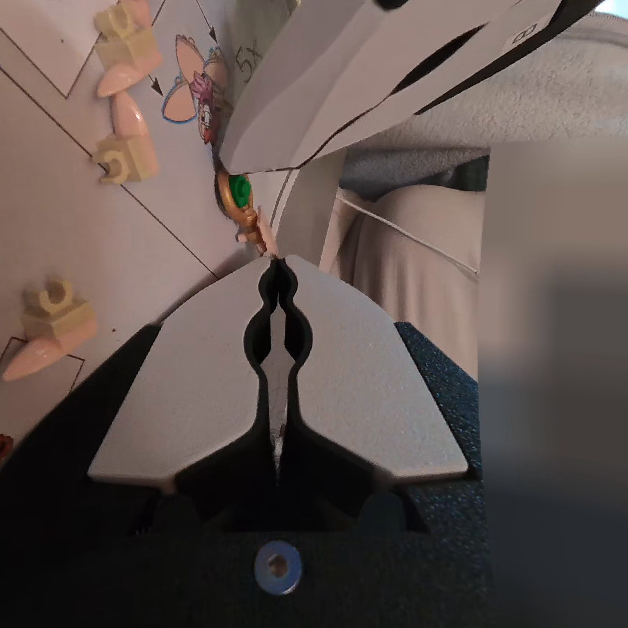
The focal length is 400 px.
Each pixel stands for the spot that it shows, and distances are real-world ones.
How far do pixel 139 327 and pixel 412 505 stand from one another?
0.069 meters

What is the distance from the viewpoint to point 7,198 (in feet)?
0.193

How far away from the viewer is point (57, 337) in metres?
0.064

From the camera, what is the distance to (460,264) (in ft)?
1.041

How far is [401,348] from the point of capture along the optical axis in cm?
9.1

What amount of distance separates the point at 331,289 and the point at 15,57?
0.262 feet

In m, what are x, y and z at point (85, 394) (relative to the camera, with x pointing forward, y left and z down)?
(0.076, 0.045, 0.015)

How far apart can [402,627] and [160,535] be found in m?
0.032

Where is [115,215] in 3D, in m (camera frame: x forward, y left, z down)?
(0.081, 0.042, -0.021)

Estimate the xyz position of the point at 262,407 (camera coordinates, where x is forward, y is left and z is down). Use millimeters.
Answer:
(76, 10, 17)

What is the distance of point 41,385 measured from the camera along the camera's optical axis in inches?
2.79

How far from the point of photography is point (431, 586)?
0.052 meters

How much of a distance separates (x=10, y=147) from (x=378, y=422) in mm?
76

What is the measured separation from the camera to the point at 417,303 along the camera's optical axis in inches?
12.50

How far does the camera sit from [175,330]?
9.3 centimetres

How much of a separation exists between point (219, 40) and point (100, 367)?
0.092 m

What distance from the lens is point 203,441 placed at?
70 mm
